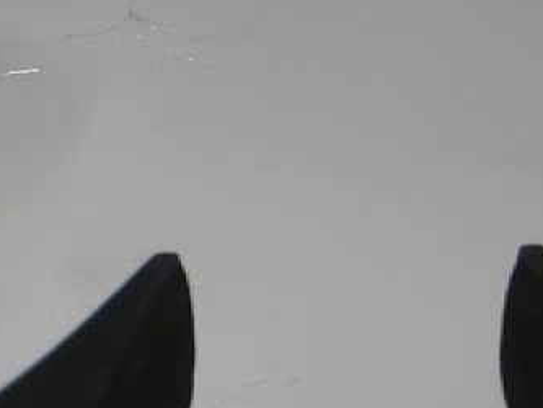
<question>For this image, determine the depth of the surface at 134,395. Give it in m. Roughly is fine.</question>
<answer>roughly 0.10 m</answer>
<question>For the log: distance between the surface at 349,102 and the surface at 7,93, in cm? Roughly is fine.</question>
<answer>roughly 17 cm</answer>
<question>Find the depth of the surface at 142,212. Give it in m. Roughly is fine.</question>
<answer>roughly 0.38 m</answer>
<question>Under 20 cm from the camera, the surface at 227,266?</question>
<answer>no</answer>
